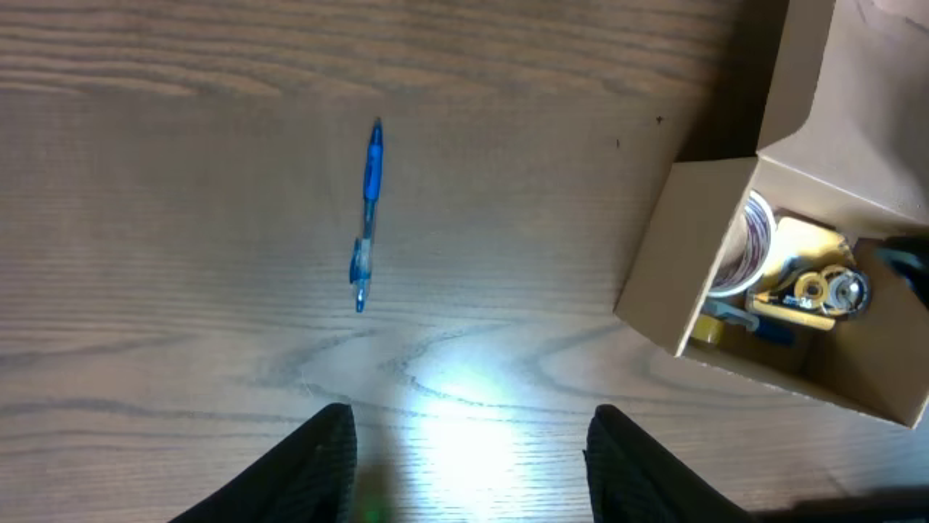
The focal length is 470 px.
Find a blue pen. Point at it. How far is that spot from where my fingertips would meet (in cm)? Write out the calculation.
Where the fingertips would meet: pixel (462, 429), depth ≈ 9.5 cm
Blue pen: pixel (359, 270), depth ≈ 36.9 cm
Forward = object depth − fingertip depth = 36.9 − 9.5 = 27.4 cm
Right of the fingertips ≈ -8.4 cm
Down from the fingertips ≈ -2.7 cm
Straight-line distance = √(forward² + right² + down²) = √(27.4² + (-8.4)² + (-2.7)²) = 28.8 cm
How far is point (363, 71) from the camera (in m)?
0.346
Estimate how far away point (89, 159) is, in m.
0.339
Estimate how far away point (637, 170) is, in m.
0.378
